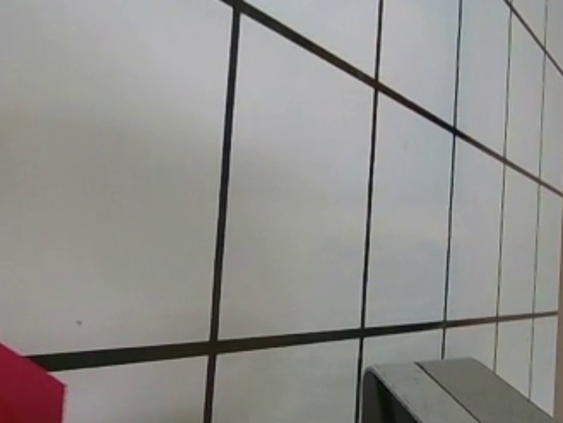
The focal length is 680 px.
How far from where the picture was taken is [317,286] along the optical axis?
0.803 feet

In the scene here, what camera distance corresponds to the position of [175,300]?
177 millimetres

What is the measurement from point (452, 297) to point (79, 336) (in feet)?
0.863

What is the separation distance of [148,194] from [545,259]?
18.32 inches

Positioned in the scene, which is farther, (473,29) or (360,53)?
(473,29)

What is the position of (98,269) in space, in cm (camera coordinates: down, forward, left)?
(1.4, 15.3, 4.2)

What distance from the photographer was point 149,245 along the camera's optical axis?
0.552 feet

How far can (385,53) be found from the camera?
293 mm

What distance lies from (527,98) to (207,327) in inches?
15.39

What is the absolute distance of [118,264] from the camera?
0.159 meters

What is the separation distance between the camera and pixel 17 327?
0.438 feet

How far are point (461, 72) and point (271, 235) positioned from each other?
0.204m

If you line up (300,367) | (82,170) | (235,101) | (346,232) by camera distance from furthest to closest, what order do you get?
(346,232)
(300,367)
(235,101)
(82,170)

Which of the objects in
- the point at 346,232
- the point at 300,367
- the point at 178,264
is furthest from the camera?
the point at 346,232

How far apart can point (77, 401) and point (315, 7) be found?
0.158 metres

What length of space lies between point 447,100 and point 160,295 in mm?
233

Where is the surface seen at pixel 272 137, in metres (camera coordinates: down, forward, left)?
(-0.023, 0.218, 0.003)

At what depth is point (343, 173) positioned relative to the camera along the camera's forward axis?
0.260 metres

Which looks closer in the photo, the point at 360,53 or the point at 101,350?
the point at 101,350

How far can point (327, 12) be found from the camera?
0.248 m

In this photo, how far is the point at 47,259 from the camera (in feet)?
0.459

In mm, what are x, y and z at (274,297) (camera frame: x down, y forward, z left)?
(28, 221, 3)
